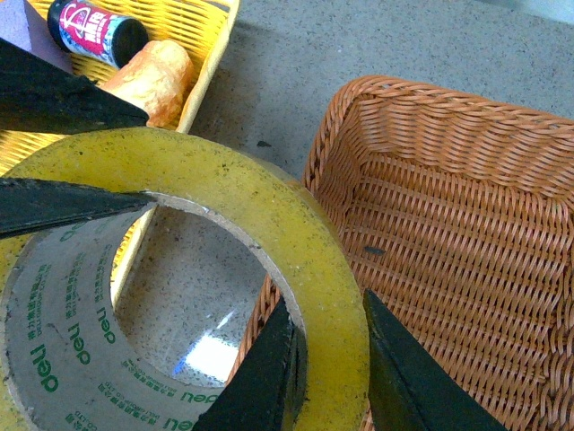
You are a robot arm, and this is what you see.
Of the point at (277, 42) and the point at (388, 224), the one farther from the camera is the point at (277, 42).
In the real scene, the point at (388, 224) and the point at (346, 79) are separated by 14.7 cm, point to point.
Seen from the camera, the point at (554, 107) lies at a depth of 31.2 cm.
The photo places the point at (341, 204) at a depth of 28.4 cm.
In terms of distance to the camera, between the point at (346, 79) and the point at (275, 355) the larger belongs to the point at (346, 79).
